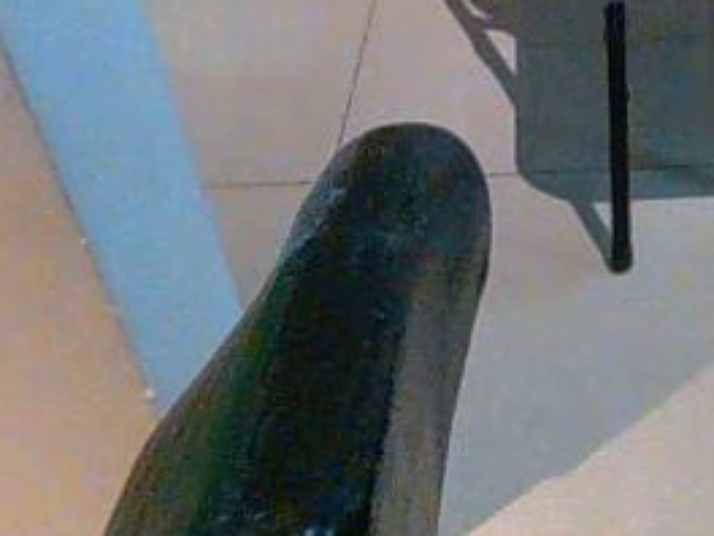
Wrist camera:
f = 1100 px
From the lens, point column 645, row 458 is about 0.90 m away.
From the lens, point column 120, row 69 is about 0.60 m away.
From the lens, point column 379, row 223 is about 0.08 m away.
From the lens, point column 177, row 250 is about 0.67 m away.
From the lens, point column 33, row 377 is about 0.63 m away.
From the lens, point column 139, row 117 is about 0.62 m away.
